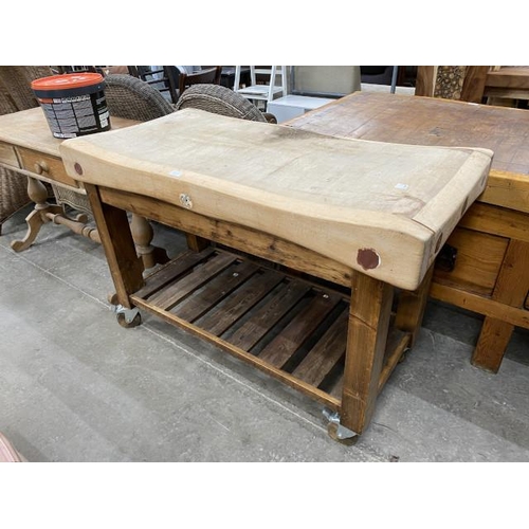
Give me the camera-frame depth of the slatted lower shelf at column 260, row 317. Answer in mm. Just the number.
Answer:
2444
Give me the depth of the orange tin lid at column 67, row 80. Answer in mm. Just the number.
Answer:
2487
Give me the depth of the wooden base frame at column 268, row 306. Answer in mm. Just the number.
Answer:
2515
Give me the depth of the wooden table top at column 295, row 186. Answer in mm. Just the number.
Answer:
1768
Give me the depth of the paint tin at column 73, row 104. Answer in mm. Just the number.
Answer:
2438
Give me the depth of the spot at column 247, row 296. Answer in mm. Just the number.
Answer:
2572
